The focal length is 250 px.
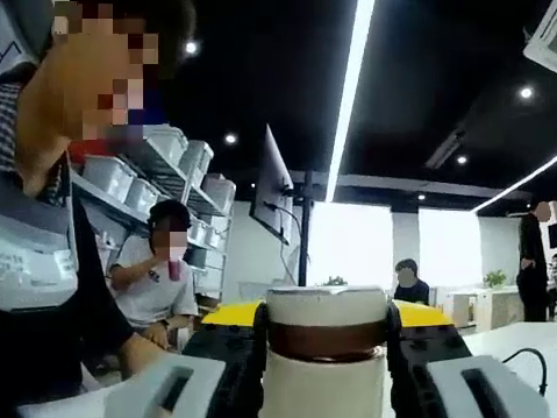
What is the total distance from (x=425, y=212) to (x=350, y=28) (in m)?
4.11

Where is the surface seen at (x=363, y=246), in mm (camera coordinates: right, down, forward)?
(1565, 711, 4367)

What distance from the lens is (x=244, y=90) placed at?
2.60m

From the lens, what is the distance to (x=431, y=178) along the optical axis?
12.053 ft

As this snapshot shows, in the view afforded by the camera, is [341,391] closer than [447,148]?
Yes

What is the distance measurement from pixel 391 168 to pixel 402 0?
2.79m

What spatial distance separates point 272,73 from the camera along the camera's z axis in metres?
2.32

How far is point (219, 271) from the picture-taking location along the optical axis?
11.462ft

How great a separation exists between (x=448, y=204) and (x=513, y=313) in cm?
295.2

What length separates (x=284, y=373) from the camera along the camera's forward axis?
9.1 cm

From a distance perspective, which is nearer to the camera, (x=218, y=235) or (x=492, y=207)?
(x=218, y=235)

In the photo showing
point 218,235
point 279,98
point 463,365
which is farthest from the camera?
point 218,235

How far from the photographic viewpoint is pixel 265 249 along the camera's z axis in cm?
425.6

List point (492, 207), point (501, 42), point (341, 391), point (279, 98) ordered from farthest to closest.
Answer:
point (492, 207)
point (279, 98)
point (501, 42)
point (341, 391)

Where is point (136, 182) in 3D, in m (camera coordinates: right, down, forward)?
(-1.105, -0.182, 1.662)

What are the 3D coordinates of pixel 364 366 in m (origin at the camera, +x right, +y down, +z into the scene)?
(0.032, 0.067, 0.083)

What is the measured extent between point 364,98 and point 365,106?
0.14 m

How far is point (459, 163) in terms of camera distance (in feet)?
9.96

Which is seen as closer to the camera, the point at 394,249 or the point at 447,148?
the point at 447,148

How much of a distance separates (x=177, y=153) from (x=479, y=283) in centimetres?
543.9

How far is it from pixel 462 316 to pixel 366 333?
4.20 m

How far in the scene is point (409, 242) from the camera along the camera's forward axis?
429.1 cm

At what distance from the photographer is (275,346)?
0.10 metres
